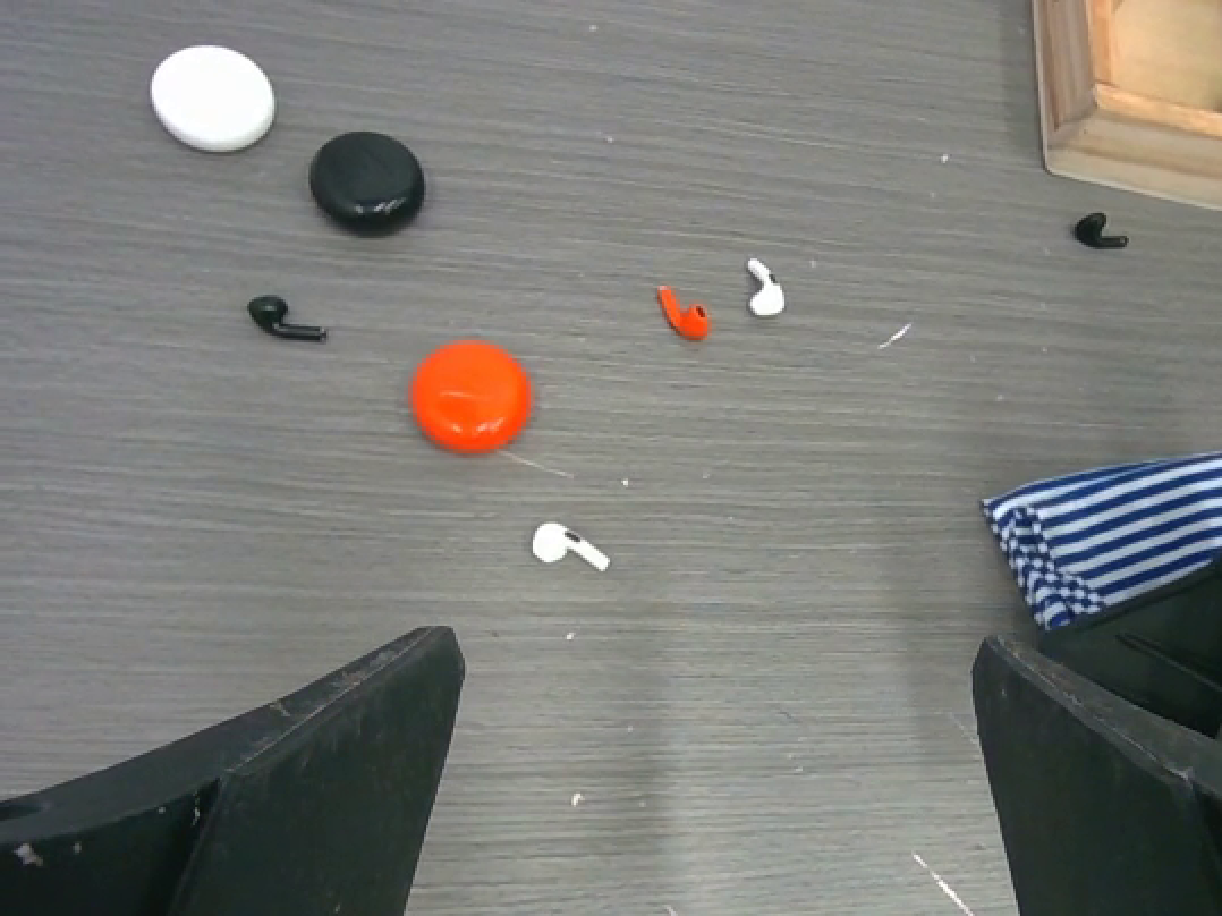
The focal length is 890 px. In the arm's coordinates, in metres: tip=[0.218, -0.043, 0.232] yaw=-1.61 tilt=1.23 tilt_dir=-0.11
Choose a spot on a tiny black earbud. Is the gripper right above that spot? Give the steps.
Tiny black earbud: at (268, 307)
Going straight down, the gripper lands at: (606, 771)
Offset right in the image ≈ -0.152 m
Offset up in the image ≈ 0.184 m
Image right, in the arm's axes = (cos(yaw), sin(yaw)) = (cos(-1.61), sin(-1.61)) = (-0.039, -0.999)
Image up, in the arm's axes = (-sin(yaw), cos(yaw)) = (0.999, -0.039)
Move = offset right × image right + offset up × image up = -0.152 × (-0.039, -0.999) + 0.184 × (0.999, -0.039) = (0.190, 0.145) m
New position = tip + move = (0.218, -0.043) + (0.190, 0.145) = (0.408, 0.102) m
Distance to move = √(0.190² + 0.145²) = 0.239 m
Lined up (within 0.02 m)? 0.239 ≥ 0.02, so no
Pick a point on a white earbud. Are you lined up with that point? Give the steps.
White earbud: at (556, 543)
Going straight down, the gripper lands at: (606, 771)
Offset right in the image ≈ -0.027 m
Offset up in the image ≈ 0.091 m
Image right, in the arm's axes = (cos(yaw), sin(yaw)) = (cos(-1.61), sin(-1.61)) = (-0.039, -0.999)
Image up, in the arm's axes = (-sin(yaw), cos(yaw)) = (0.999, -0.039)
Move = offset right × image right + offset up × image up = -0.027 × (-0.039, -0.999) + 0.091 × (0.999, -0.039) = (0.092, 0.023) m
New position = tip + move = (0.218, -0.043) + (0.092, 0.023) = (0.310, -0.020) m
Distance to move = √(0.092² + 0.023²) = 0.095 m
Lined up (within 0.02 m)? 0.095 ≥ 0.02, so no
